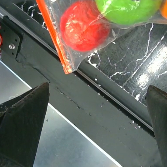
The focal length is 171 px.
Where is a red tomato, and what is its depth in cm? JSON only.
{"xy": [83, 31], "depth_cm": 24.0}
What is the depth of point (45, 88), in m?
0.144
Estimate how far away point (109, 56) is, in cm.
31.1
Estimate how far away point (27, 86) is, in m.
0.442
